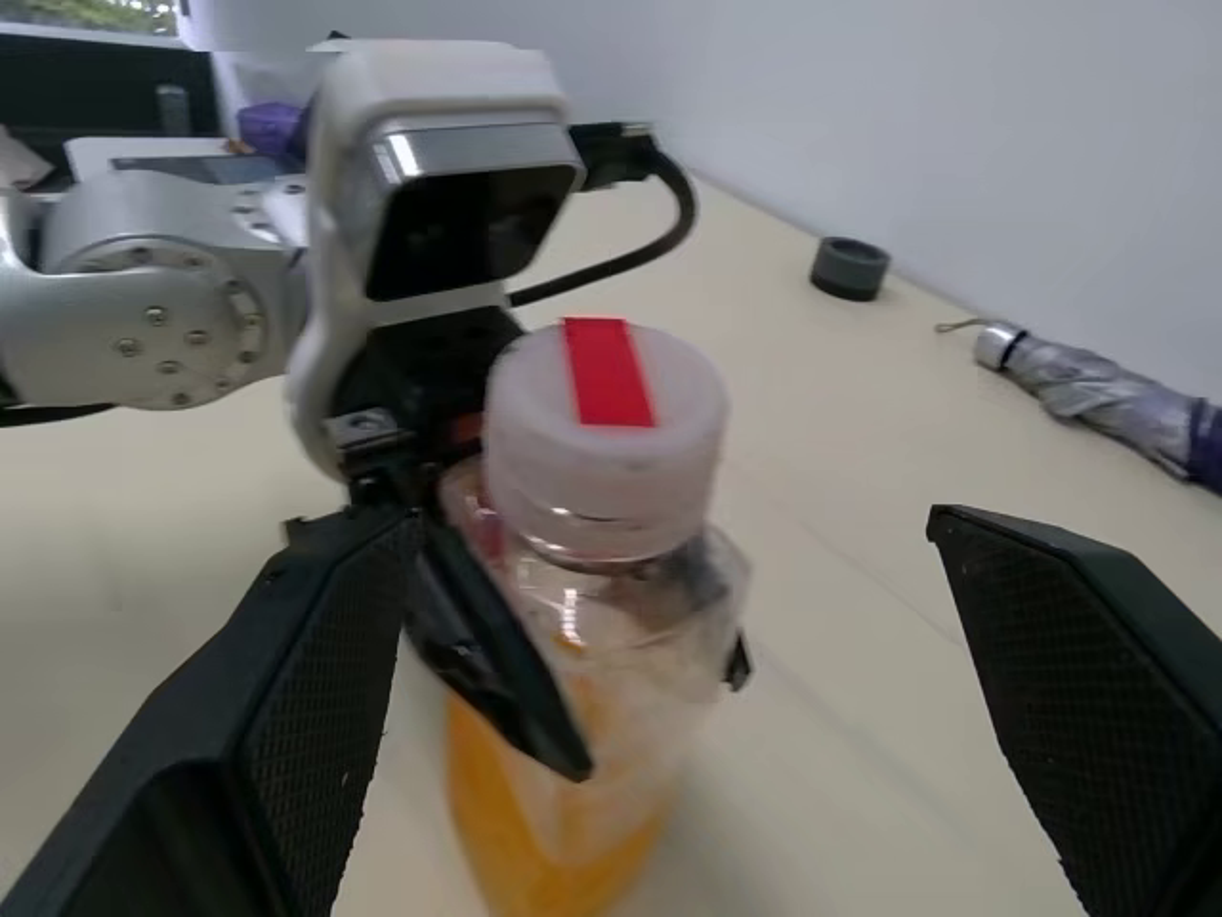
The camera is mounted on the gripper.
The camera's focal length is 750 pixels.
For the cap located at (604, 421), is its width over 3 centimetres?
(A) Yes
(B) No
A
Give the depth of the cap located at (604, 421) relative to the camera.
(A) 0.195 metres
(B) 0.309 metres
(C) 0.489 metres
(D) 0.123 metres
D
